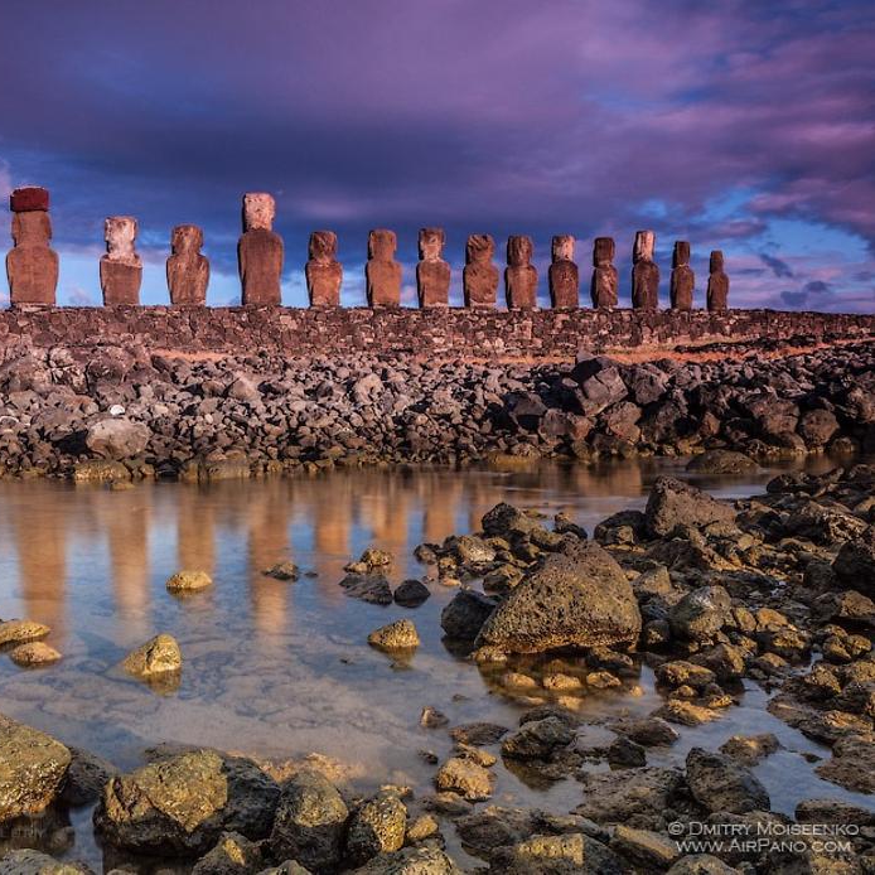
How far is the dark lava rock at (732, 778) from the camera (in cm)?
291.0
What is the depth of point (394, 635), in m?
4.777
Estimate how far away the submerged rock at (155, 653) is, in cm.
445.3
